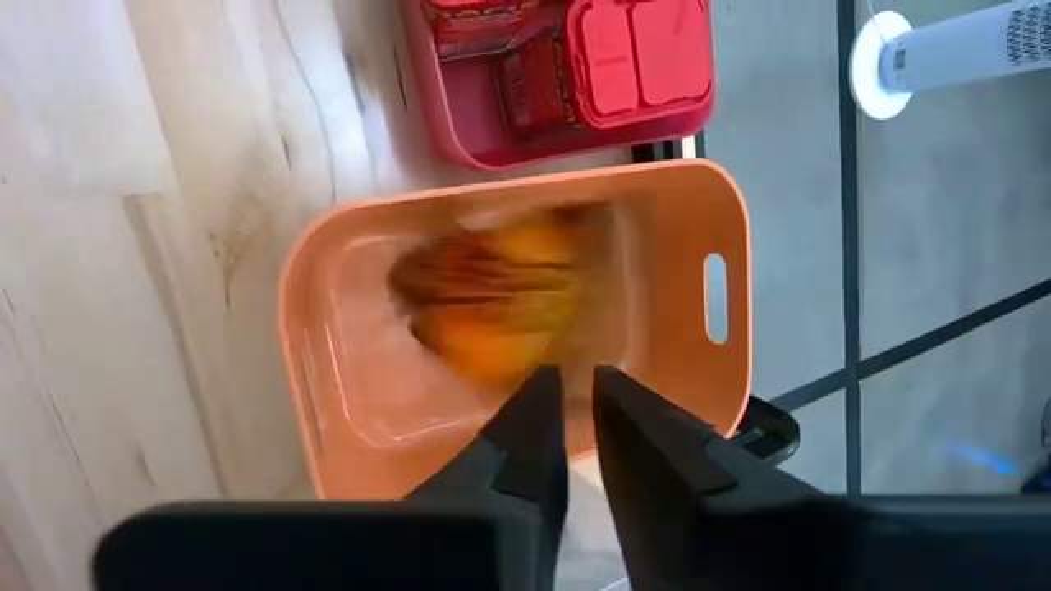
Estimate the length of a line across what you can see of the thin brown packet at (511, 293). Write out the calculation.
Physical span ≈ 8.9 cm
Opposite edges: (418, 339), (579, 261)
Span in pixels = √((579 - 418)² + (339 - 261)²) = 179 px
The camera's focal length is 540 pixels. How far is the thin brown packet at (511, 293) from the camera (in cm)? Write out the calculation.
Depth = focal length · physical span / span in pixels = 540 · 8.9 / 179 = 26.8 cm
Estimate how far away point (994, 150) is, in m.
1.90
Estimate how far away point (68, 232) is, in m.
0.20
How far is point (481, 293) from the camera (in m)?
0.26
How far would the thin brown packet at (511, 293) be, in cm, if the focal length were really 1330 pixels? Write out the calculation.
Depth = focal length · physical span / span in pixels = 1330 · 8.9 / 179 = 66.1 cm
